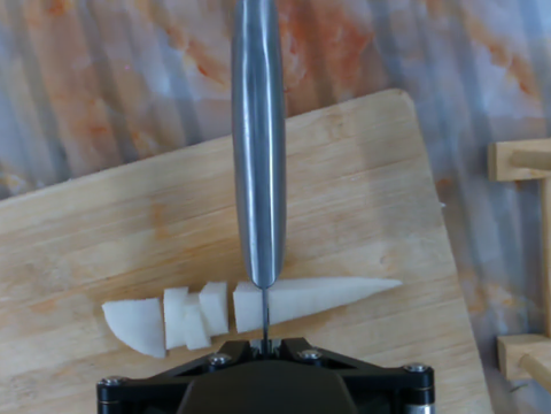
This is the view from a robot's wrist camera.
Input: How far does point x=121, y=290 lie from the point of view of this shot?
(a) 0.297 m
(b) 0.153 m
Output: a
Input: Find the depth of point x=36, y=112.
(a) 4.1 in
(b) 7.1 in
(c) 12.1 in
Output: c
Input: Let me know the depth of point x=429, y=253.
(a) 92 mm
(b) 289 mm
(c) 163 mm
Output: b
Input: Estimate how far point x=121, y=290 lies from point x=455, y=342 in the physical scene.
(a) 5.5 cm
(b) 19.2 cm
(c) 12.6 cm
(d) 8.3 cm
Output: b
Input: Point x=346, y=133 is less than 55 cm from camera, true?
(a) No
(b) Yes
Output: b
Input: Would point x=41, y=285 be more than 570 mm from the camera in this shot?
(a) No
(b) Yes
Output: a
